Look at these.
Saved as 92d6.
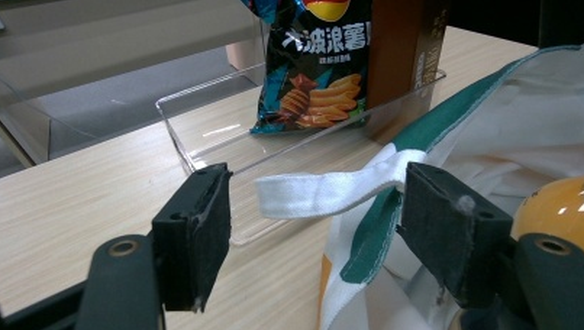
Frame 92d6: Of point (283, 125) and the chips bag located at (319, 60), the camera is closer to the chips bag located at (319, 60).
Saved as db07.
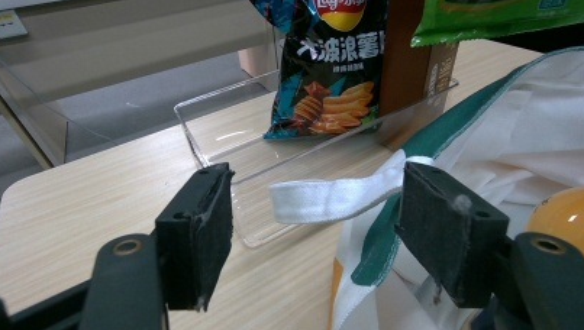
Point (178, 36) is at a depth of 139.4 cm.
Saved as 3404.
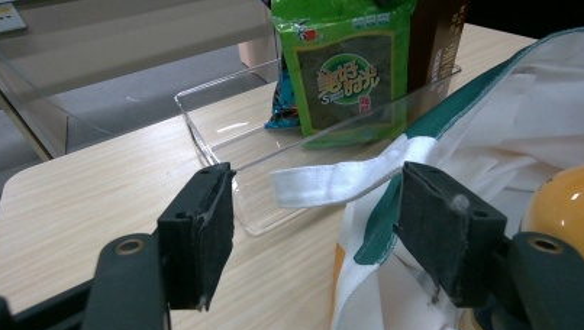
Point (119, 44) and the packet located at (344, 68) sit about 133.6 cm from each other.
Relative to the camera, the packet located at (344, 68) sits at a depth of 28.1 cm.
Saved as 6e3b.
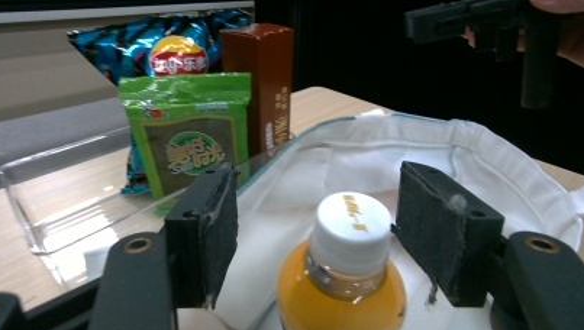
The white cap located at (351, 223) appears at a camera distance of 12.1 cm.
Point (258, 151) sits 33.1 cm from the camera.
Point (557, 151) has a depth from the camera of 97.8 cm.
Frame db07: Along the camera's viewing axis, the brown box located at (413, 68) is 28.5 cm out.
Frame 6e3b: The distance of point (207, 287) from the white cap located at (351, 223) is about 6.3 cm.
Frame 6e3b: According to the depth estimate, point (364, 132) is 26.1 cm from the camera.
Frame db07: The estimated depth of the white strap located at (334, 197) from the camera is 17.1 cm.
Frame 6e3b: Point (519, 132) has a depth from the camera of 103.1 cm.
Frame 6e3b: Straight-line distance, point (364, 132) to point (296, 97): 43.3 cm.
